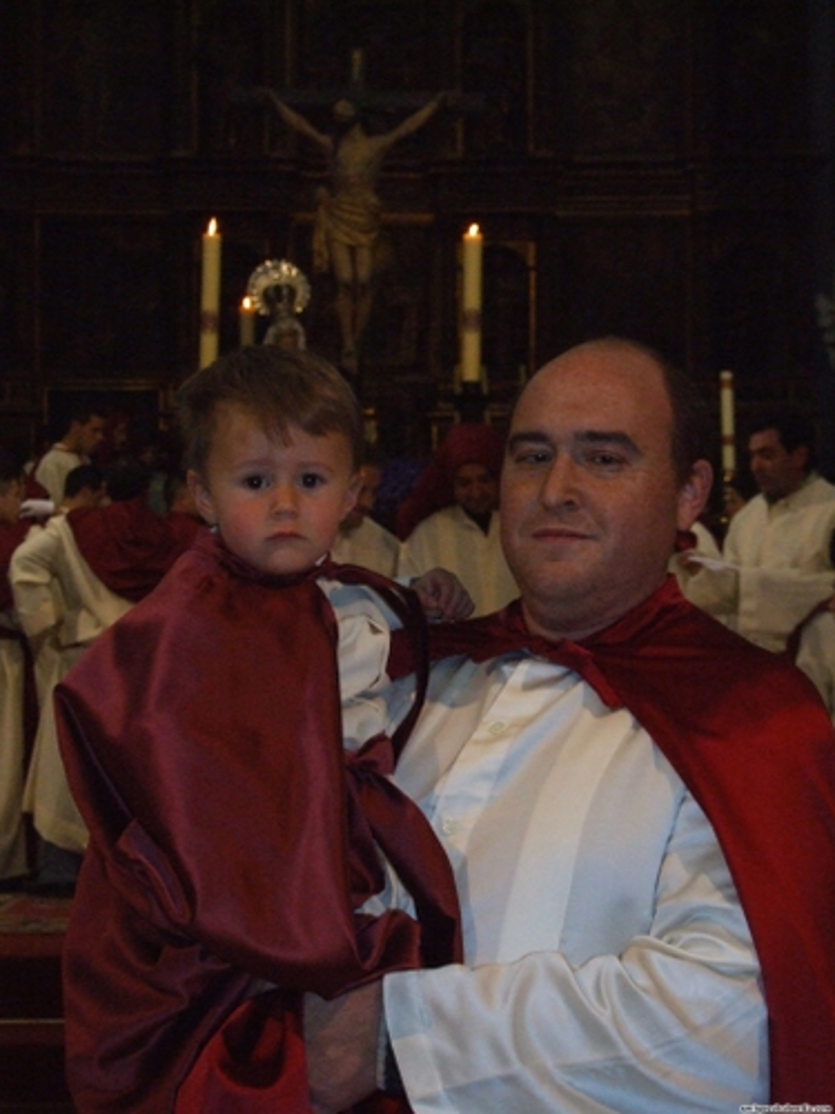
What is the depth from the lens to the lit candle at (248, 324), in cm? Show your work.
Edge pixels: (247, 296), (247, 346)
Physical size parallel to the image plane ≈ 16.8 cm
Size in the image = 346 - 296 = 50 px
Focal length ≈ 1730 px
Depth = focal length · physical size / size in the image = 1730 · 16.8 / 50 = 581.3 cm
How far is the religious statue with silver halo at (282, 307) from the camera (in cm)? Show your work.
Edge pixels: (278, 259), (278, 346)
Physical size parallel to the image plane ≈ 32.4 cm
Size in the image = 346 - 259 = 87 px
Depth = focal length · physical size / size in the image = 1730 · 32.4 / 87 = 644.3 cm
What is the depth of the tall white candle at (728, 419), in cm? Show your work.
Edge pixels: (726, 369), (728, 482)
Physical size parallel to the image plane ≈ 41.9 cm
Size in the image = √((728 - 726)² + (482 - 369)²) = 113 px
Depth = focal length · physical size / size in the image = 1730 · 41.9 / 113 = 641.5 cm
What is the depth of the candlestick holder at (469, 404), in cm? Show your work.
Edge pixels: (471, 381), (471, 423)
Physical size parallel to the image plane ≈ 12.8 cm
Size in the image = 423 - 381 = 42 px
Depth = focal length · physical size / size in the image = 1730 · 12.8 / 42 = 527.2 cm
